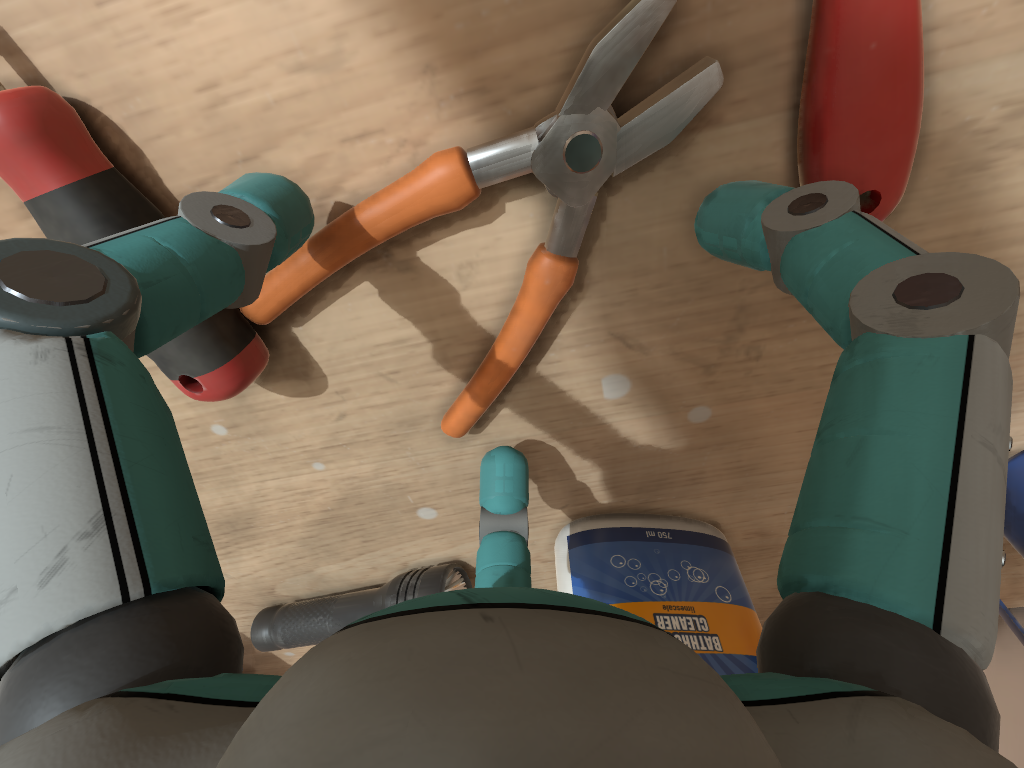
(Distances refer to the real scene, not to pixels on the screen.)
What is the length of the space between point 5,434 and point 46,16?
5.46 inches

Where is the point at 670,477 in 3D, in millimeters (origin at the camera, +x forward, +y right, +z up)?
(258, 87, -51)

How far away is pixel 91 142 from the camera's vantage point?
13.9 centimetres

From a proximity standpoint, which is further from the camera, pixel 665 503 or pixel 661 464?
pixel 665 503

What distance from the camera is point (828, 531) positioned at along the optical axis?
0.062m

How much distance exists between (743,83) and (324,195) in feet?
0.440

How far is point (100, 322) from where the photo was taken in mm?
74

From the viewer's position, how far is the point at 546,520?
0.933ft

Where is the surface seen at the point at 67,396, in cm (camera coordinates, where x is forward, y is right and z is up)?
(6.4, -6.0, -0.2)

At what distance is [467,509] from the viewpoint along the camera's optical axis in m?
0.276

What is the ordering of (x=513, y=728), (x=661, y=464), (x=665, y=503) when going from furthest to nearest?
(x=665, y=503) → (x=661, y=464) → (x=513, y=728)

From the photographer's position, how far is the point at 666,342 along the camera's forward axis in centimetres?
19.8

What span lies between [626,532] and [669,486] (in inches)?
1.39

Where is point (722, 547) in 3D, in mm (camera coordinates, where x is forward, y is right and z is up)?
(270, 120, -94)

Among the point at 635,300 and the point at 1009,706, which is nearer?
the point at 635,300

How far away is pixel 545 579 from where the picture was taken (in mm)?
332

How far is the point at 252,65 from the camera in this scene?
134 mm

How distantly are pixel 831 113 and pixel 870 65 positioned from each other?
0.012 m

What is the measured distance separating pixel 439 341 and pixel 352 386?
0.049 meters

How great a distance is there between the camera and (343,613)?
1.024 ft

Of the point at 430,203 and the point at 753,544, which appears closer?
the point at 430,203

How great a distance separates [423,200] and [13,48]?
0.118 m

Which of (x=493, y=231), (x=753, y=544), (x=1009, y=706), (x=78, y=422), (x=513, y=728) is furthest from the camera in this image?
(x=1009, y=706)
